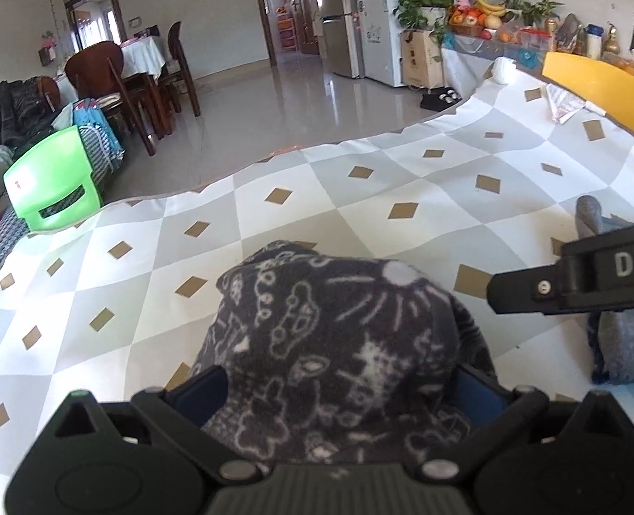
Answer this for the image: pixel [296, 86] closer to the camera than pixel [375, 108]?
no
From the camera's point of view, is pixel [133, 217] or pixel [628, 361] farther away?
pixel [133, 217]
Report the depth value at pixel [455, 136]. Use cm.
about 74.1 cm
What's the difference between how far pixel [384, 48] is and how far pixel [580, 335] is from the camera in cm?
about 173.4 cm
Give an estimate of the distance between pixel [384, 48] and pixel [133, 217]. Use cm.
about 207.1 cm
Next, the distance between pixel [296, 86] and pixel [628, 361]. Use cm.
about 299.0 cm
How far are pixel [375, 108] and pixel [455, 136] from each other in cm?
about 133.9 cm
